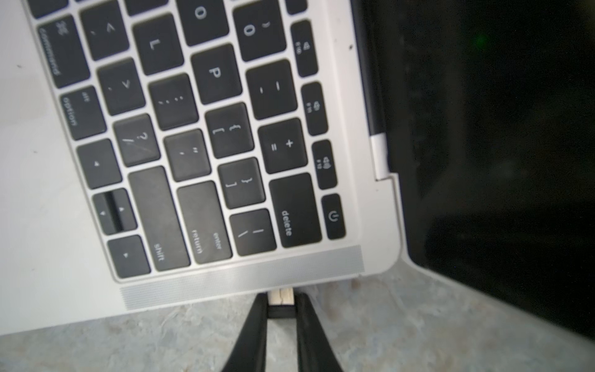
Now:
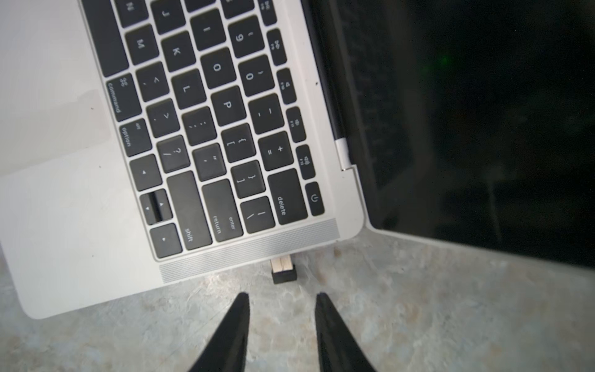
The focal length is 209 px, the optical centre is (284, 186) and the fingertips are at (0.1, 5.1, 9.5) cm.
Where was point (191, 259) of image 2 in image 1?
[162, 283]
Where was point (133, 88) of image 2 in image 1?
[76, 39]
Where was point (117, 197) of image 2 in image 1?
[62, 195]
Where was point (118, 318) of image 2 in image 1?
[78, 338]
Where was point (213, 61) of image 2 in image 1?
[195, 2]
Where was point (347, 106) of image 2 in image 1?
[390, 87]
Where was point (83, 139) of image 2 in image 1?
[10, 110]
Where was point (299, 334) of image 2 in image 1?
out of view
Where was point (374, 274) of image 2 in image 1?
[401, 313]
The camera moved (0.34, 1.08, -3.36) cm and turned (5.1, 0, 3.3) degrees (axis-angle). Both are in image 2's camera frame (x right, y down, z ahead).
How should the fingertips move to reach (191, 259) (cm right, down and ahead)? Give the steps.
Same point in image 1: (162, 283)
Lens distortion: small
With the camera's turn undone = (162, 283) rotated by (-5.1, 0, -3.3) degrees = (163, 314)
Disparity in y = 314 - 259 = 55 px
Pixels from centre = 314 - 186 = 128 px
Depth = (focal length * move down - pixels from centre * move ahead) / disparity = (209 * 1.08 - 128 * (-3.36)) / 55 = (225.72 - (-430.08)) / 55 = 655.8 / 55 = 11.9 cm
Right of the camera: about -5.3 cm
Down from the camera: about 3.9 cm
From the fingertips = (right, down, depth) - fingertips = (-5.3, 3.9, 11.9) - (0.1, 5.1, 9.5) = (-5.4, -1.2, 2.4) cm
Would closing now pinch that exact spot? no
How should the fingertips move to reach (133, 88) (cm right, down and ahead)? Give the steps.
Same point in image 1: (76, 39)
Lens distortion: small
With the camera's turn undone = (76, 39) rotated by (-5.1, 0, -3.3) degrees = (80, 76)
Disparity in x = 80 - 133 = -53 px
Pixels from centre = 80 - 284 = -204 px
Depth = (focal length * move right - pixels from centre * move ahead) / disparity = (209 * 0.34 - (-204) * (-3.36)) / (-53) = (71.06 - 685.44) / (-53) = -614.38 / (-53) = 11.6 cm
Right of the camera: about -8.4 cm
Down from the camera: about -5.1 cm
From the fingertips = (right, down, depth) - fingertips = (-8.4, -5.1, 11.6) - (0.1, 5.1, 9.5) = (-8.5, -10.2, 2.1) cm
Would closing now pinch that exact spot? no
